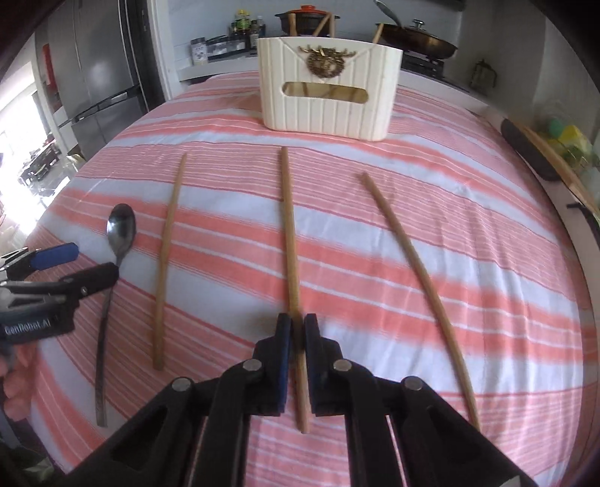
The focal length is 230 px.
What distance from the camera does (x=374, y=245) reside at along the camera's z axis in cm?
15.7

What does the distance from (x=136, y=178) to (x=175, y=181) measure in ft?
0.234

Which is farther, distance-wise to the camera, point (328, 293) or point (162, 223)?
point (162, 223)

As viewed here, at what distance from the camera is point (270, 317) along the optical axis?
0.129 metres

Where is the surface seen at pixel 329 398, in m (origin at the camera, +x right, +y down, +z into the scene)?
(0.011, 0.044, 0.063)

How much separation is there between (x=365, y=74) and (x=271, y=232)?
7.72 inches

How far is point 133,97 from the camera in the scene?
57.5 cm

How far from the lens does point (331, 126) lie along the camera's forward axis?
0.239m

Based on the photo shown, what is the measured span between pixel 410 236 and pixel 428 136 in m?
0.214

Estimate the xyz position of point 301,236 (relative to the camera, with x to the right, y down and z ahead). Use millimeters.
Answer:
(4, -16, 161)

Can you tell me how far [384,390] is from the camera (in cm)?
6.4

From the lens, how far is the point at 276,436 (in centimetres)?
9.1

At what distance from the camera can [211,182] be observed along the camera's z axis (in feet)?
0.653

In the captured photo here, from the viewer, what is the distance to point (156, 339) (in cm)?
11.7

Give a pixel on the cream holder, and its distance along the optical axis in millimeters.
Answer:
[329,86], 198 millimeters

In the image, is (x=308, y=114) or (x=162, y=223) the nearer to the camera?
(x=162, y=223)

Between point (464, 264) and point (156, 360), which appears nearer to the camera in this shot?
point (156, 360)

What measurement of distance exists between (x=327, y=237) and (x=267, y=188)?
2.79 inches
